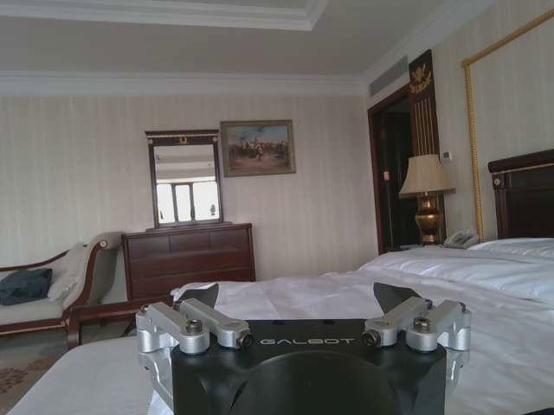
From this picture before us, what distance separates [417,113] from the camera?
313.8 cm

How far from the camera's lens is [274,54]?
331.1 centimetres

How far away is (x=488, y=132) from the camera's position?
2.423m

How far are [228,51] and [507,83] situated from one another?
2.285m

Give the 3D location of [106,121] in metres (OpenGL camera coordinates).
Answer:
(-1.737, 0.922, -3.424)

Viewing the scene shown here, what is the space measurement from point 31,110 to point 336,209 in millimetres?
3282

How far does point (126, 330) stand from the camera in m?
2.954

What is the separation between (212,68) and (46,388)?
123.89 inches

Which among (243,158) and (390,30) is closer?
(390,30)

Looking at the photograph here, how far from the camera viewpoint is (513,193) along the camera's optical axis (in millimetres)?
2226

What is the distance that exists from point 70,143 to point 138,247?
1334 mm

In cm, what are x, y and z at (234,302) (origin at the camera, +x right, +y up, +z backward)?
(-17.0, -34.0, -129.4)

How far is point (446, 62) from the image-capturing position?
2777mm

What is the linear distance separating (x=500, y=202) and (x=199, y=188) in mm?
2666

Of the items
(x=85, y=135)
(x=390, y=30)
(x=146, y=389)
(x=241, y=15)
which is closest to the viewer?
(x=146, y=389)

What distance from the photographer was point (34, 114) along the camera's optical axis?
128.83 inches

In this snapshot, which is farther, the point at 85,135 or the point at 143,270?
the point at 85,135

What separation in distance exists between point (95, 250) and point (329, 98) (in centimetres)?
291.8

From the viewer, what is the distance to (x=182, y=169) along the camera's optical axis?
3.536 m

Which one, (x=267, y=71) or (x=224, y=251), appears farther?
(x=267, y=71)

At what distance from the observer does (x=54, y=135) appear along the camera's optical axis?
331.1cm

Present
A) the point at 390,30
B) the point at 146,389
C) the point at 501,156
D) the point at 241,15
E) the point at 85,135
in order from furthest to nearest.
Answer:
1. the point at 85,135
2. the point at 390,30
3. the point at 241,15
4. the point at 501,156
5. the point at 146,389

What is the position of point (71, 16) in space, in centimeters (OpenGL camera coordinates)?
(-150.0, 141.8, -244.4)
